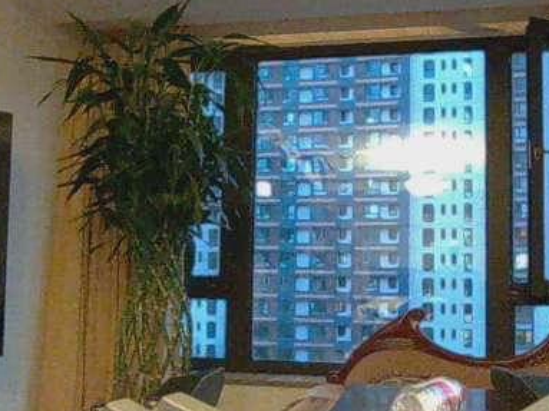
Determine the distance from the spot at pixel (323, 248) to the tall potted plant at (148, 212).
That's roughly 94.8 centimetres.
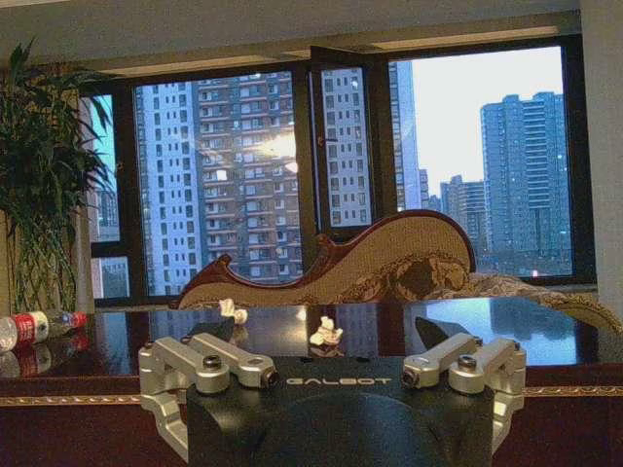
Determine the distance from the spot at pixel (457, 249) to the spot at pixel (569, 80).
That's roughly 146.8 centimetres.
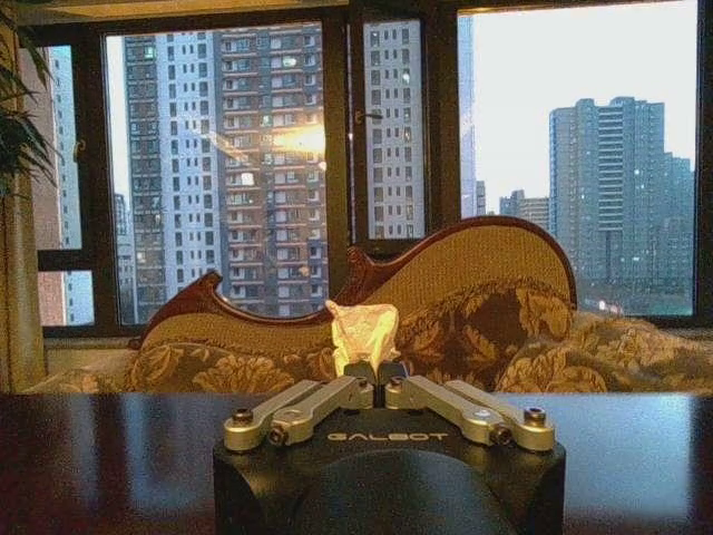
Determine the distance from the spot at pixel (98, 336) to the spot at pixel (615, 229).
That's roughly 256.2 centimetres.
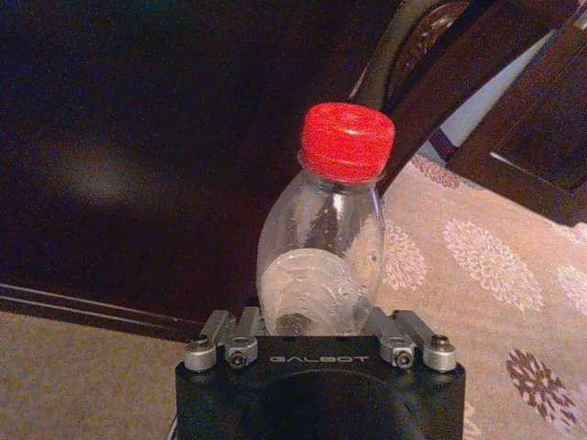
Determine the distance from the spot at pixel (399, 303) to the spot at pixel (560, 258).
That's roughly 130.8 centimetres.
